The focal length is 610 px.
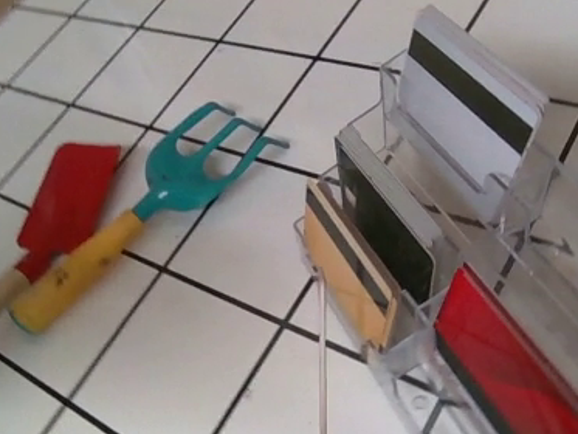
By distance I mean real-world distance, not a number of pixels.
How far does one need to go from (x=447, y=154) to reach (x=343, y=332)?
113 millimetres

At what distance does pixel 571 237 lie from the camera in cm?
29.8

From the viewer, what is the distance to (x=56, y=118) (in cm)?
54.0

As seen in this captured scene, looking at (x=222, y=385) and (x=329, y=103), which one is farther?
(x=329, y=103)

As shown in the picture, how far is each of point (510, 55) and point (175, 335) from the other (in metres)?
0.28

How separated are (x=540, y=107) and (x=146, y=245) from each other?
27.4cm

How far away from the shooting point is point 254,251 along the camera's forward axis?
38.3 cm

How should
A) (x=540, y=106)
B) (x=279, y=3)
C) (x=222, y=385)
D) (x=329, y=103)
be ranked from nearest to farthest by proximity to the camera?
1. (x=540, y=106)
2. (x=222, y=385)
3. (x=329, y=103)
4. (x=279, y=3)

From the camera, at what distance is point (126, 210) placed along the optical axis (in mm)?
442

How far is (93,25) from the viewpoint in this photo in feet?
2.01

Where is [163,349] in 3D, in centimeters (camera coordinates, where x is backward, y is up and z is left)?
(-36.2, -7.9, 7.5)

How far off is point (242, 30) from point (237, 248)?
0.22m

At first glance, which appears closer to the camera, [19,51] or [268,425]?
[268,425]

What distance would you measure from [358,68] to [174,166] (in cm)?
15.1

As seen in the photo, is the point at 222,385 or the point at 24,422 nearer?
the point at 222,385

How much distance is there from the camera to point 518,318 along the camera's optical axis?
22.2cm

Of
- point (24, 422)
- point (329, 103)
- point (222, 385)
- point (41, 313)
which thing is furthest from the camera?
point (329, 103)

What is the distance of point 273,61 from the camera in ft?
1.60

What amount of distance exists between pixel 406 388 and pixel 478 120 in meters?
0.13

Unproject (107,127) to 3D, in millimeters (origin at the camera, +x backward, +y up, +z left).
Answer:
(-509, 71, 146)

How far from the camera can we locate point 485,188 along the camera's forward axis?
250 mm

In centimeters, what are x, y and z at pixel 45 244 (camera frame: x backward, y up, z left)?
(-43.6, -2.0, 17.1)

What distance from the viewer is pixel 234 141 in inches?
17.58
